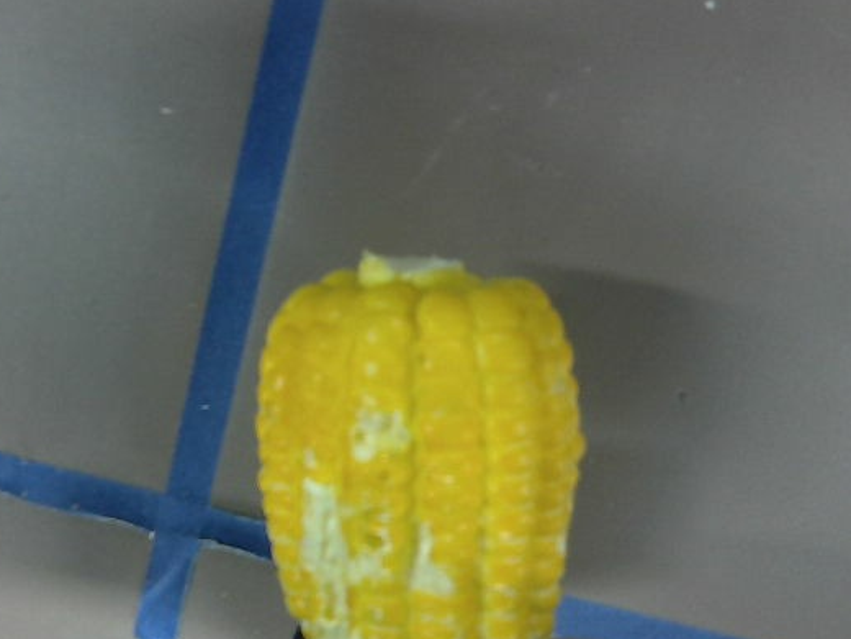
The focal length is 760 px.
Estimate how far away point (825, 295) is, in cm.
15.9
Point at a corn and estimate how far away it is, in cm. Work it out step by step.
Position in the image: (419, 438)
Edges: (262, 489), (573, 489)
Size in the image = 573 - 262 = 311 px
Physical size ~ 4.8 cm
Distance = focal length * physical size / size in the image = 760 * 4.8 / 311 = 11.7 cm
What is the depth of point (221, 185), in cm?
15.9
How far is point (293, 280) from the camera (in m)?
0.163
